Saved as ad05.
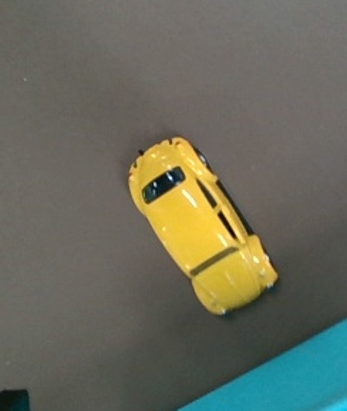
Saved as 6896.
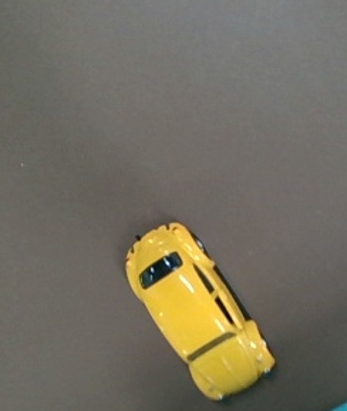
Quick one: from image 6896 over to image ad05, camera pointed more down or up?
down
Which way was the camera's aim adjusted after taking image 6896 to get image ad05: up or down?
down
